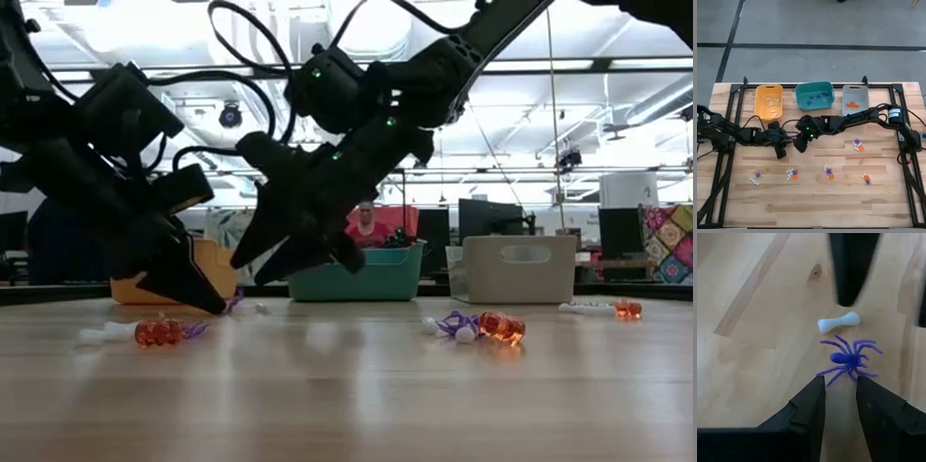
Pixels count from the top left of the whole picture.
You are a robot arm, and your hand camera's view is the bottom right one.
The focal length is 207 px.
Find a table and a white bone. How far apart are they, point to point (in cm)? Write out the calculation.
Table: pixel (713, 386), depth ≈ 11.1 cm
White bone: pixel (838, 323), depth ≈ 12.3 cm
Offset in the image plane ≈ 7.8 cm
Depth offset = 12.3 - 11.1 = 1.2 cm
Straight-line distance = sqrt(offset in the image plane^2 + depth offset^2) = sqrt(7.8^2 + 1.2^2) = 7.9 cm
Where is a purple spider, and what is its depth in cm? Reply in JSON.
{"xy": [848, 359], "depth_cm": 11.2}
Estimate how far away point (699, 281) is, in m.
0.147
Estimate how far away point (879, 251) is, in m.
0.151
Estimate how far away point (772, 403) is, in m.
0.106
